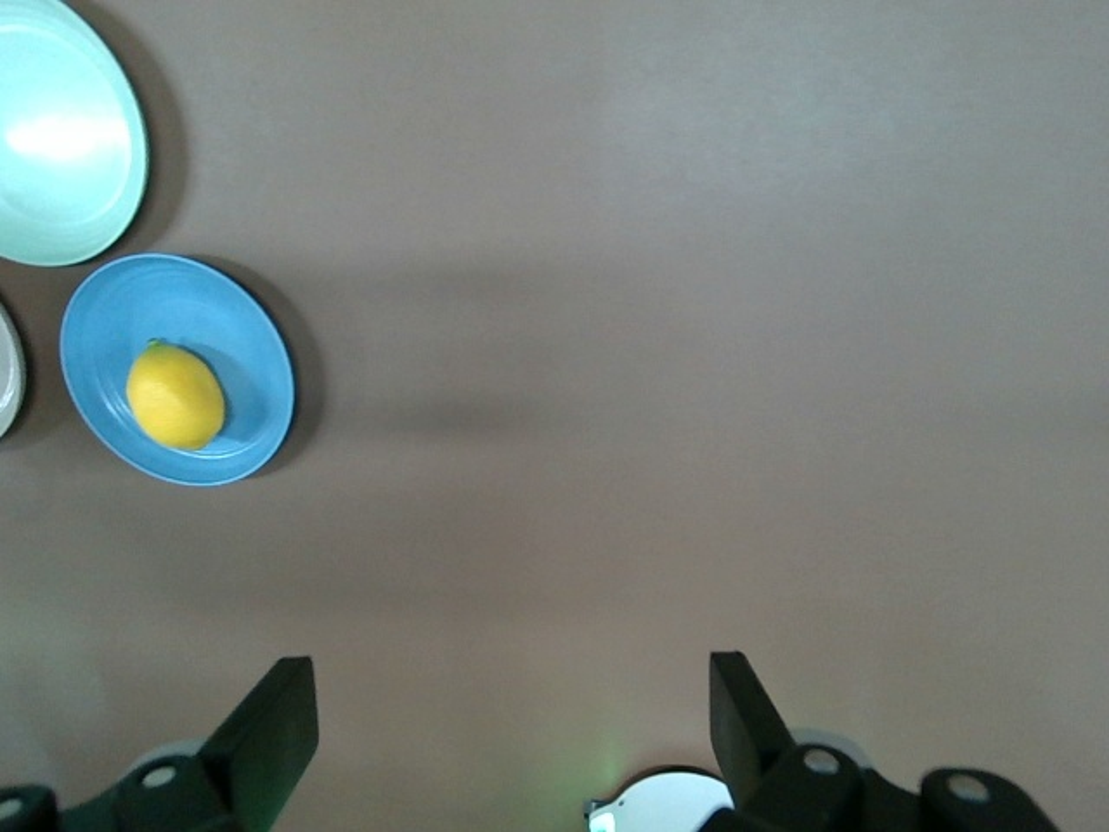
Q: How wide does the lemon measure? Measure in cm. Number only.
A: 8.1
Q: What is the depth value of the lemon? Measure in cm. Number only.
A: 51.7
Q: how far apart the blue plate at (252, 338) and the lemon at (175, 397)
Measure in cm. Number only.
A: 7.3
